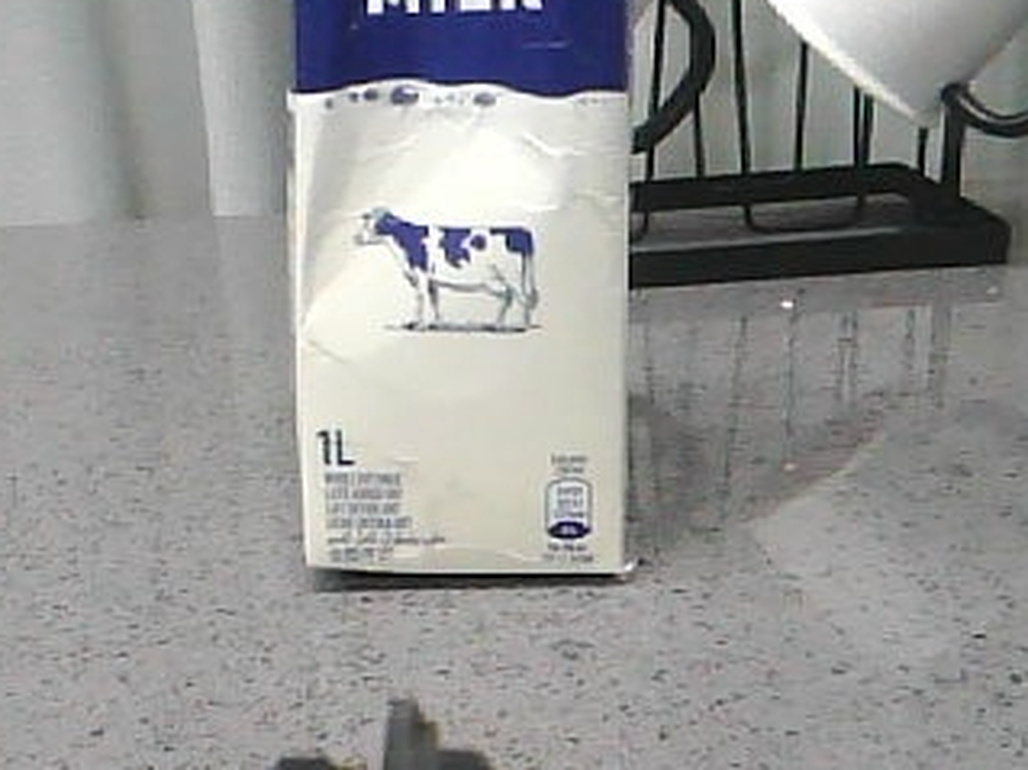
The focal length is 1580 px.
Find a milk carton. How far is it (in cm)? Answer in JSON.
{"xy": [455, 104], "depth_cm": 32.7}
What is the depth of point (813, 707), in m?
0.310
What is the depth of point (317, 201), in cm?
33.7
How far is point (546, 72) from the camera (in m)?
0.322
